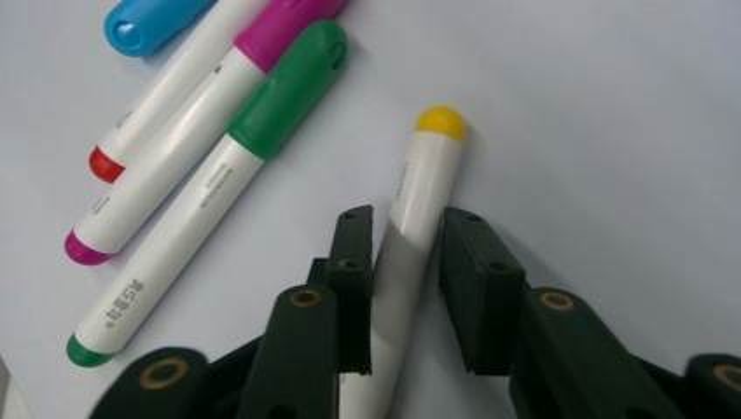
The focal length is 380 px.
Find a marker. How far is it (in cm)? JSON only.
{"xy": [194, 128], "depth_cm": 12.2}
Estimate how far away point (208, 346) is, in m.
0.124
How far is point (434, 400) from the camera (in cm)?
10.8
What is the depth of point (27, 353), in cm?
13.8
